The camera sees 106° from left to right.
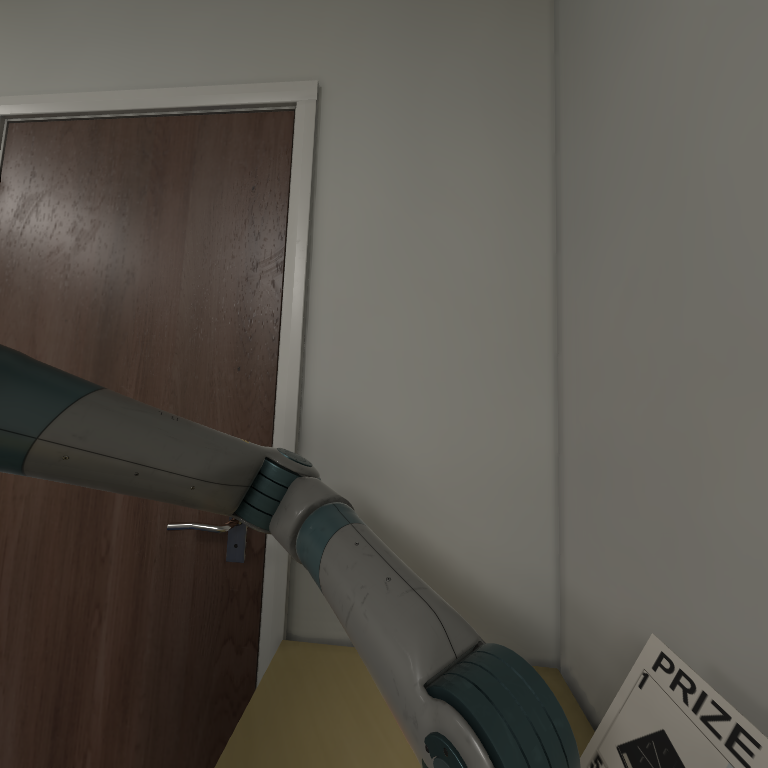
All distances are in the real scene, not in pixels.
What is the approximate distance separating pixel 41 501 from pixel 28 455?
701 mm

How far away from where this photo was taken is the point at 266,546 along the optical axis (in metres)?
0.619

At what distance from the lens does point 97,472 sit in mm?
263

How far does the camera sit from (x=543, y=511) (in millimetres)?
583

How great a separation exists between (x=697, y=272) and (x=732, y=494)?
9.17 inches

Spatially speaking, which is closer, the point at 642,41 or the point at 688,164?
the point at 688,164

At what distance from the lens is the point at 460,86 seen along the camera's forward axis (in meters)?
0.673

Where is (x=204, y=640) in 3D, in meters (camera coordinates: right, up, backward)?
(-0.384, -0.549, -0.615)

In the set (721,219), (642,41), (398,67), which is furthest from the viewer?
(398,67)

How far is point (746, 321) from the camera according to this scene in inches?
10.60

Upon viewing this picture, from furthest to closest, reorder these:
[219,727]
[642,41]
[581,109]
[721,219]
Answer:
[219,727] > [581,109] > [642,41] > [721,219]

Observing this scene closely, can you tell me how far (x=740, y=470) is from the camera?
0.887 feet

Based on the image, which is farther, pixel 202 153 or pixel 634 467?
pixel 202 153

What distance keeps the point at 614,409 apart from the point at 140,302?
3.274 ft

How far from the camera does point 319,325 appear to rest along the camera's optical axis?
65.1 centimetres

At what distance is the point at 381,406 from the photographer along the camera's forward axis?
62.5cm

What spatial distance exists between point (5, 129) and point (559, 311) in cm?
147.4

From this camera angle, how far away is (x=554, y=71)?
65.8 cm

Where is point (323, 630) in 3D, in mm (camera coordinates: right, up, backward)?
(-126, -512, -596)

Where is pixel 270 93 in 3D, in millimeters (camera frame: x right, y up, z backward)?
(-274, 701, -694)

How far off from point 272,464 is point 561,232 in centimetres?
71.0

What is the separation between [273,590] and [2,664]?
658mm

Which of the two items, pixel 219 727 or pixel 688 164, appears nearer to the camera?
pixel 688 164
